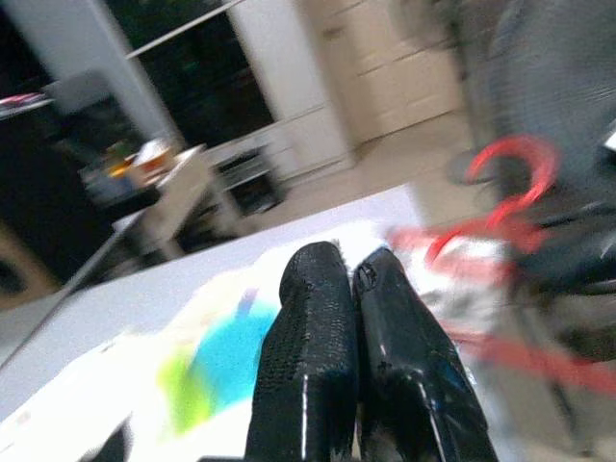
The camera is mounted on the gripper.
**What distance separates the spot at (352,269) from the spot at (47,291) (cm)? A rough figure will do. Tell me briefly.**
The real-world distance between the spot at (352,269) and the spot at (47,291) is approximately 92 cm.

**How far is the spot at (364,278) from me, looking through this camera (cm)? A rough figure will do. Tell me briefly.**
The spot at (364,278) has a depth from the camera of 8 cm.

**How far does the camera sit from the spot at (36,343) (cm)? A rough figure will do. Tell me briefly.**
The spot at (36,343) lies at roughly 64 cm from the camera.

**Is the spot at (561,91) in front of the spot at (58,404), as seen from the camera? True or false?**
false

